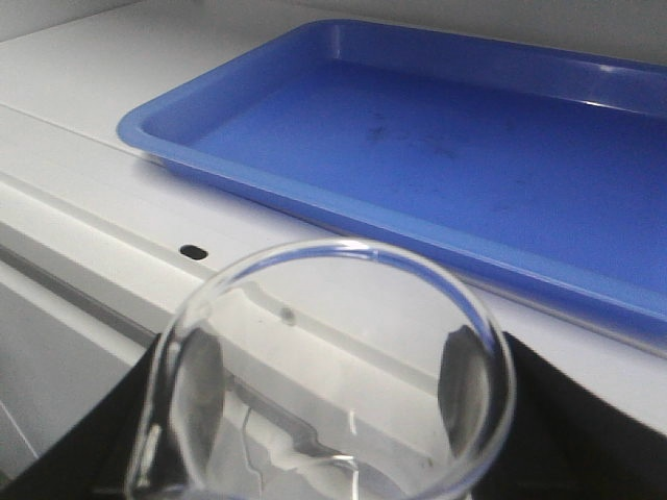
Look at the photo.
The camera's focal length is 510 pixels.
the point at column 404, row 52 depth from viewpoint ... 17.2 inches
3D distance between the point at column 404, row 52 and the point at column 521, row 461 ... 16.0 inches
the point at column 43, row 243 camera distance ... 10.6 inches
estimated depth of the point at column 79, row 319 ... 12.3 inches
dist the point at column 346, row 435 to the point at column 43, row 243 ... 7.3 inches
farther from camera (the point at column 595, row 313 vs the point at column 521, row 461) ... the point at column 595, row 313
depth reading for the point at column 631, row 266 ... 9.9 inches
